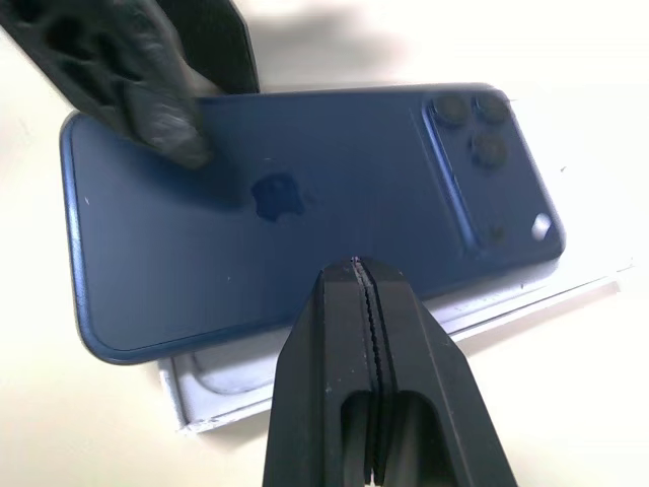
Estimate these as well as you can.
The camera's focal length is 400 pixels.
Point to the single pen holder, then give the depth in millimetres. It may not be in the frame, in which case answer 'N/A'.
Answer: N/A
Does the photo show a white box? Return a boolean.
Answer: true
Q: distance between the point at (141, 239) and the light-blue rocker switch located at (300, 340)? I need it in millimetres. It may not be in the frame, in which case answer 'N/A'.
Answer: N/A
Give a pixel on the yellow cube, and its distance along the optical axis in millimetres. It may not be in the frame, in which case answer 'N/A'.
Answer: N/A
